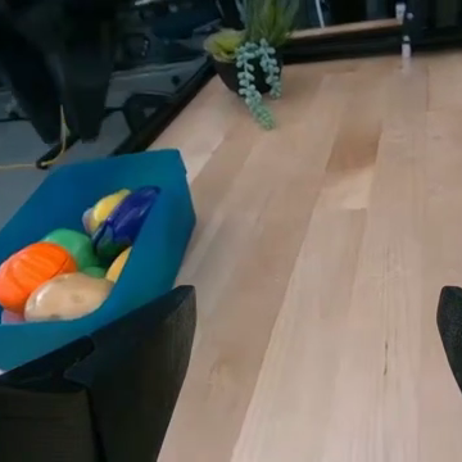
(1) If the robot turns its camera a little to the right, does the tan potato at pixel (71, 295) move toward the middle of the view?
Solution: no
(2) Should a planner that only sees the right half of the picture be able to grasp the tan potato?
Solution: no
